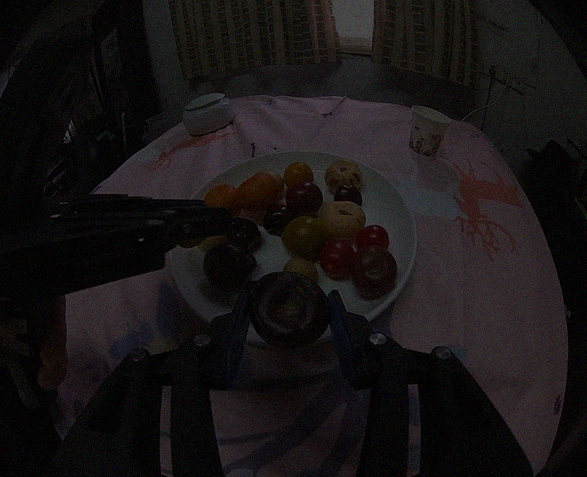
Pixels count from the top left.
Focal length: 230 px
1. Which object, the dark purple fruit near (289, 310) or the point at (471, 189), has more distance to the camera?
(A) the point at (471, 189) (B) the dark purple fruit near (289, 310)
A
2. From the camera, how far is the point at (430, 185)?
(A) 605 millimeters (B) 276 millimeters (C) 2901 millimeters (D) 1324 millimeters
B
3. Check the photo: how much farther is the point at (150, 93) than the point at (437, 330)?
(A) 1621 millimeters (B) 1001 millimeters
B
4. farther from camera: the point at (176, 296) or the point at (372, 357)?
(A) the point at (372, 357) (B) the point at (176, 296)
B
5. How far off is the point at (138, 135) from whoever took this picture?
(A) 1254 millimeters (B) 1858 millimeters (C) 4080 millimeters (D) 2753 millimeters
A
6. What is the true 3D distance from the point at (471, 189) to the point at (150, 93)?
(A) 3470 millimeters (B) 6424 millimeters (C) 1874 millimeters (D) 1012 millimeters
C
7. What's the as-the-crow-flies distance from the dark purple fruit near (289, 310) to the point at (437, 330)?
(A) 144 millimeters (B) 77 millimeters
A
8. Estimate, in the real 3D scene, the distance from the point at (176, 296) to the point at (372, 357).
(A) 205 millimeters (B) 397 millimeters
A
